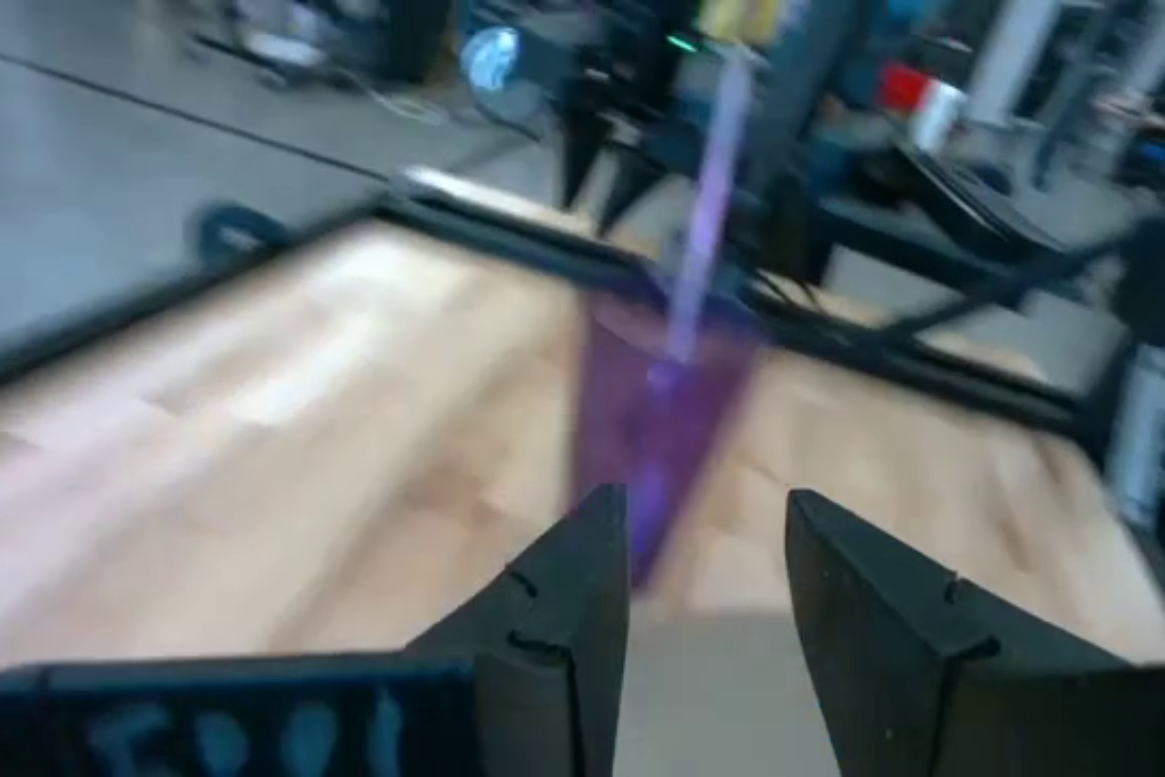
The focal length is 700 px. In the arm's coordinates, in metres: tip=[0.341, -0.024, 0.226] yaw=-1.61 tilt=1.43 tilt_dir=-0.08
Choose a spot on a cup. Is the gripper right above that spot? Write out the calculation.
Cup: at (648, 434)
Going straight down, the gripper lands: below the picture
Error right in the picture ≈ 0.012 m
Error up in the picture ≈ 0.174 m
Picture right, in the arm's axes = (cos(yaw), sin(yaw)) = (cos(-1.61), sin(-1.61)) = (-0.039, -0.999)
Picture up, in the arm's axes = (-sin(yaw), cos(yaw)) = (0.999, -0.039)
Move = error right × picture right + error up × picture up = 0.012 × (-0.039, -0.999) + 0.174 × (0.999, -0.039) = (0.173, -0.019) m
New position = tip + move = (0.341, -0.024) + (0.173, -0.019) = (0.514, -0.043) m
Length of the move = √(0.173² + (-0.019)²) = 0.174 m
Lined up (within 0.02 m)? 0.174 ≥ 0.02, so no
